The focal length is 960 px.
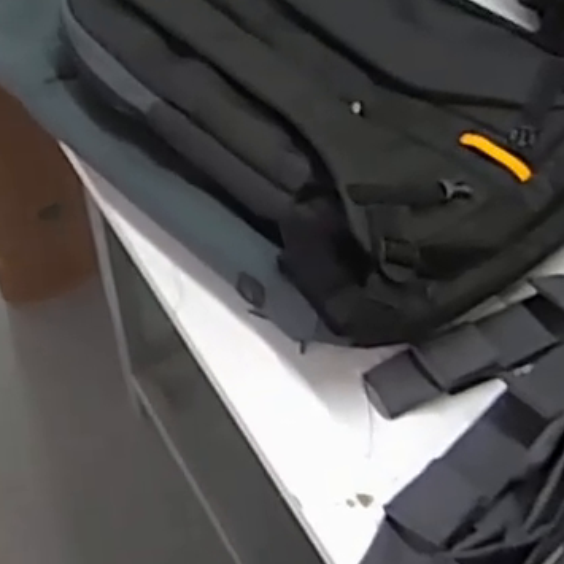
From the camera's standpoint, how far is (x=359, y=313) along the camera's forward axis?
631 mm

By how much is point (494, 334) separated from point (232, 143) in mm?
248

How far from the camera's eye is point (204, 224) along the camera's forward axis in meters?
0.749

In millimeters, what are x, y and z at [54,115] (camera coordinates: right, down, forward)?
(-197, -144, 828)

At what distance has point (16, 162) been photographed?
1546 millimetres

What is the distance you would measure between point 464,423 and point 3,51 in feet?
1.789

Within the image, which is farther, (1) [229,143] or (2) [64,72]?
(2) [64,72]

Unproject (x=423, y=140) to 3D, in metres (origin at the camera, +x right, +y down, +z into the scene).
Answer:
(0.110, -0.111, 0.757)

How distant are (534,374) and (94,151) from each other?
0.399 m

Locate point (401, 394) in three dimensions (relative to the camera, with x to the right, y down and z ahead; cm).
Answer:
(8.3, 7.9, 66.8)

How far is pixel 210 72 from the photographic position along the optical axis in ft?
2.567

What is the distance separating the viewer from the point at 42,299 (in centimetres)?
161.2

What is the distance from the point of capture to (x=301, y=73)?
807 millimetres

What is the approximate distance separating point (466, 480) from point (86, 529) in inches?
40.86

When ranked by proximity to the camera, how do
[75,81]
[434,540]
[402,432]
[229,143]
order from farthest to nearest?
[75,81] > [229,143] > [402,432] > [434,540]

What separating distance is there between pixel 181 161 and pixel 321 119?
116mm

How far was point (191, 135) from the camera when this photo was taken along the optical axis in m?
0.766

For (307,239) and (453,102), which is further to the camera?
(453,102)

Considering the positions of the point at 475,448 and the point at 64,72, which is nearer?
the point at 475,448

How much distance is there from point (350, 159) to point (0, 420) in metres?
1.060

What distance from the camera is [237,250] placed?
725 mm

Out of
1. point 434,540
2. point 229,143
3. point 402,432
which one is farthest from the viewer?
point 229,143

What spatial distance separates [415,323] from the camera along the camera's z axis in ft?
2.087
